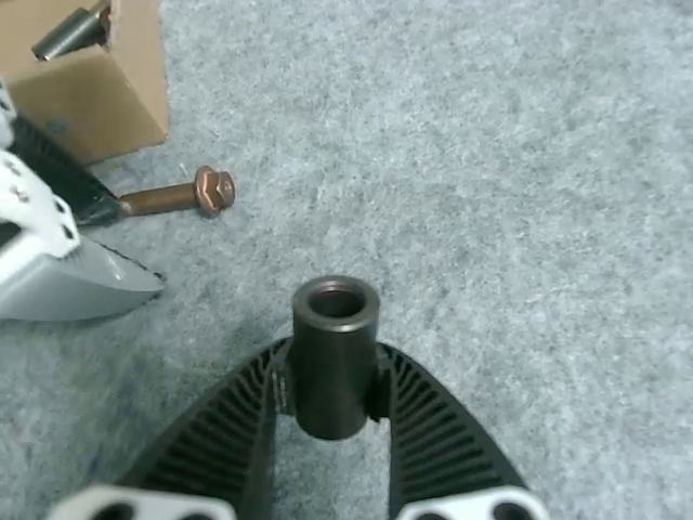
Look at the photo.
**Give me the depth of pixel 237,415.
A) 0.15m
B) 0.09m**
B

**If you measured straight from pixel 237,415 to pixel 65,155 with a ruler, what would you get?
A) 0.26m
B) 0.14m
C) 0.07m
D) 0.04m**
B

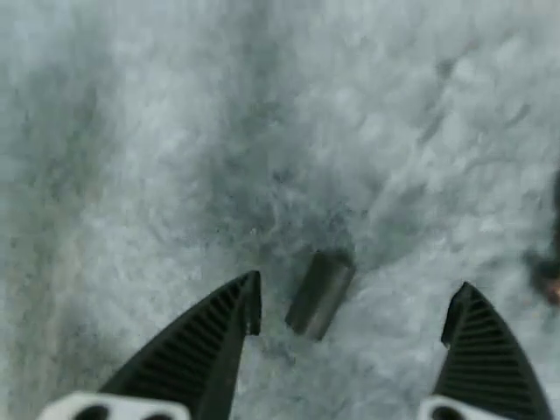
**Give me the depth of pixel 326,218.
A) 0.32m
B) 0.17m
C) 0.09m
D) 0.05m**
B

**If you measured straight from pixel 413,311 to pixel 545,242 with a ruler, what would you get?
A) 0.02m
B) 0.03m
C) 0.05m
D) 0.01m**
C

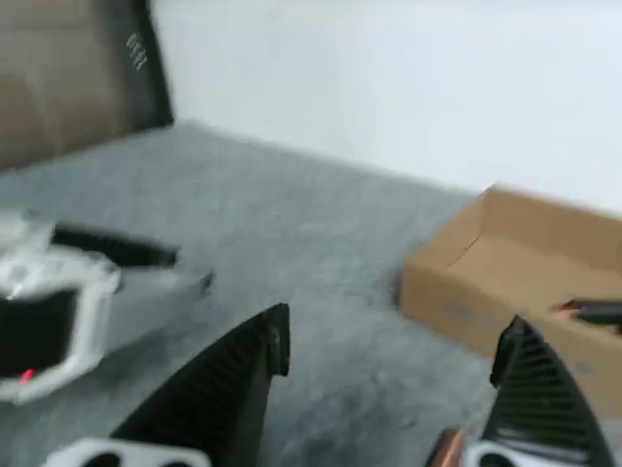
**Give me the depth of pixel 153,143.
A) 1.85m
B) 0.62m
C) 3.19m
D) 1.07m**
B

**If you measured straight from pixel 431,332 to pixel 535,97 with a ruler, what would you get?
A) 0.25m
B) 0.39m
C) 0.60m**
A

